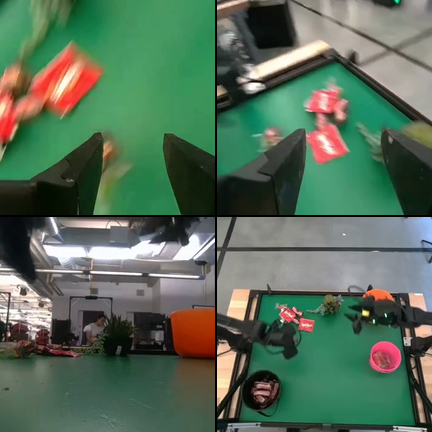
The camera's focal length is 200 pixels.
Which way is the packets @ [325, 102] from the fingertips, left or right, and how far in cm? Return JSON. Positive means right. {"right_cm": -0.8}
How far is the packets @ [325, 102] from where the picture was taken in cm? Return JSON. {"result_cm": 51.7}
